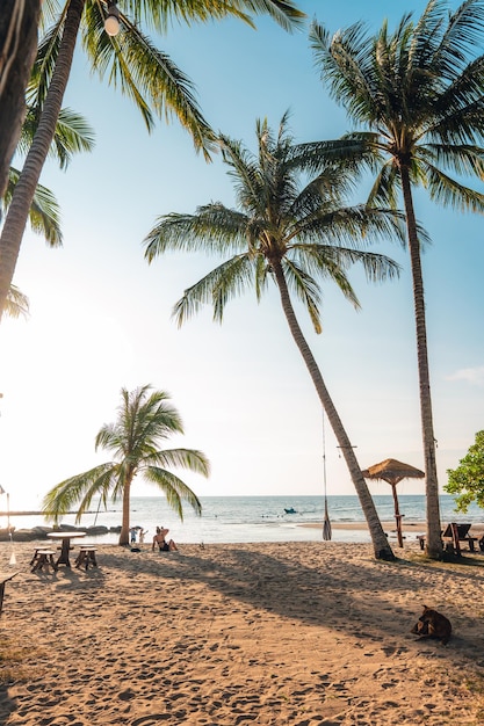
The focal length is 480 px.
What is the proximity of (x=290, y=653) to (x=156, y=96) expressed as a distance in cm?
931

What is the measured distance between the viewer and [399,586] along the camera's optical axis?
9.24 metres

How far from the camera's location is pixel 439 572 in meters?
10.8

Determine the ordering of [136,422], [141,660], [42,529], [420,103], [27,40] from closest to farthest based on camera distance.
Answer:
[27,40] < [141,660] < [420,103] < [136,422] < [42,529]

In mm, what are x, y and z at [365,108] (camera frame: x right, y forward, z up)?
(3379, 13219, 6997)

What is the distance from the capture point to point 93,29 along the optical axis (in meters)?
9.02

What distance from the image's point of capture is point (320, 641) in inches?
233

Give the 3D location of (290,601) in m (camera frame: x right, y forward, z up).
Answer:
(0.83, 8.15, -4.04)

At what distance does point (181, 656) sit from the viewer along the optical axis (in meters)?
5.54

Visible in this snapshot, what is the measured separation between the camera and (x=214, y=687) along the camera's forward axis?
4648mm

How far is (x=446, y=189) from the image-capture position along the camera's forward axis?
1434 centimetres

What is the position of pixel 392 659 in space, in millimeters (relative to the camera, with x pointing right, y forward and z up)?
(1634, 5211, -3211)

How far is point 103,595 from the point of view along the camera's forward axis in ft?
29.3

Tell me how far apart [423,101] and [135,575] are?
1351 cm

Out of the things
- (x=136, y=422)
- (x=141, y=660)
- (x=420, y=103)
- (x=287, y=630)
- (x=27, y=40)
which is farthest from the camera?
(x=136, y=422)

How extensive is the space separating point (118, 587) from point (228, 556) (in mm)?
5241

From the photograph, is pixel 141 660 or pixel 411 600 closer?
pixel 141 660

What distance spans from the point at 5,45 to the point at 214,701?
4.99 meters

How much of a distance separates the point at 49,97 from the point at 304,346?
887cm

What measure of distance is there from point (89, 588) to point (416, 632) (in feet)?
21.2

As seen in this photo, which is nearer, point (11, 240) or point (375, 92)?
point (11, 240)

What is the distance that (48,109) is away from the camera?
6734mm
